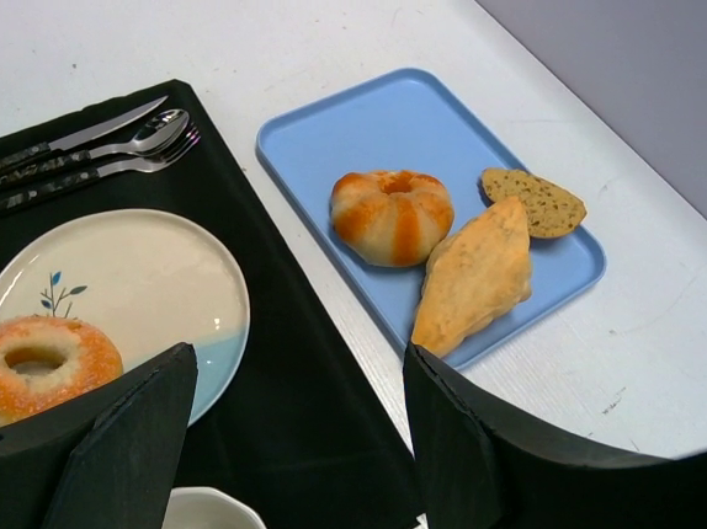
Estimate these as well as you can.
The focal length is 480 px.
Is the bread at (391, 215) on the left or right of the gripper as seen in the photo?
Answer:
Right.
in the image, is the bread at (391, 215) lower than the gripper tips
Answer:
No.
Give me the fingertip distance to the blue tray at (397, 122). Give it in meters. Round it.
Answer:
0.42 m.
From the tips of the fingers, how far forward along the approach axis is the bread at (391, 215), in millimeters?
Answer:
221 mm.
